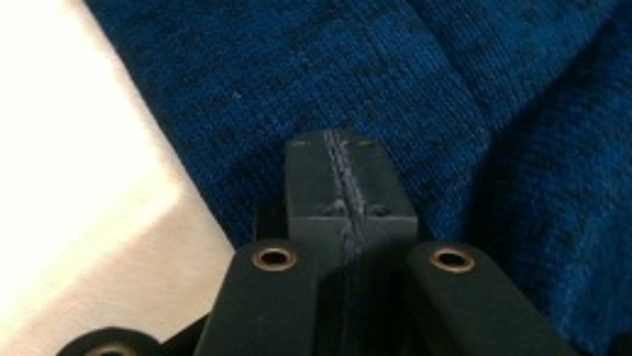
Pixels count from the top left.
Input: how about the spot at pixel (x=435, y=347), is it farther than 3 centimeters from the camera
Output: yep
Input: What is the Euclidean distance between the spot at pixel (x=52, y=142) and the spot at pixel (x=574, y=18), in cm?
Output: 12.4 centimeters
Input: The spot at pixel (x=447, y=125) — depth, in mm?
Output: That's 102 millimeters.
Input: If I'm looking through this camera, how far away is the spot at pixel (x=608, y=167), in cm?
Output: 11.9 centimeters, roughly.
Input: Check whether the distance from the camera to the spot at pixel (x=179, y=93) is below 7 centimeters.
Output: nope
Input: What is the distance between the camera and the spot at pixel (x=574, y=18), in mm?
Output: That's 128 millimeters.
